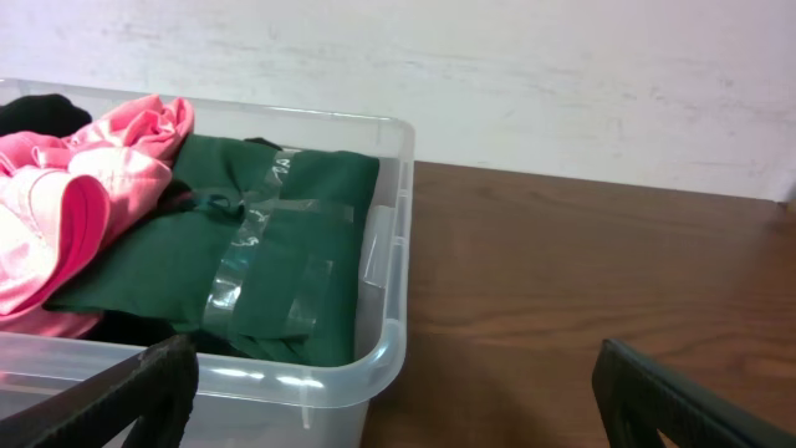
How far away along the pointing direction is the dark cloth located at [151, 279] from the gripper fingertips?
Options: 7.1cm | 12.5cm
7.1cm
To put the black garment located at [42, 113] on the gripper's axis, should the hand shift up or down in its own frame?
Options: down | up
up
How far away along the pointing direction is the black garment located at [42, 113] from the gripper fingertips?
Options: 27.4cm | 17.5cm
17.5cm
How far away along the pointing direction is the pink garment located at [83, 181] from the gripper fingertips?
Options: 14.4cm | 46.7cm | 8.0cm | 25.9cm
8.0cm
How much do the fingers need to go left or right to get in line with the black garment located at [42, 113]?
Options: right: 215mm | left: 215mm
left: 215mm
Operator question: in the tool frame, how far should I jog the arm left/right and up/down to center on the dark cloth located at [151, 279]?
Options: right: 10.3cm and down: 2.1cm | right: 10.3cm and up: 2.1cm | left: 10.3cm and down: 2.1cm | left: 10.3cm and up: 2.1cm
left: 10.3cm and down: 2.1cm
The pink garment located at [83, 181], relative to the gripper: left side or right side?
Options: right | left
left
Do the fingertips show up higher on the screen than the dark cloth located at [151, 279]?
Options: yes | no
no
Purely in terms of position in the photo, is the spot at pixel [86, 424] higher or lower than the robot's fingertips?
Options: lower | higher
lower
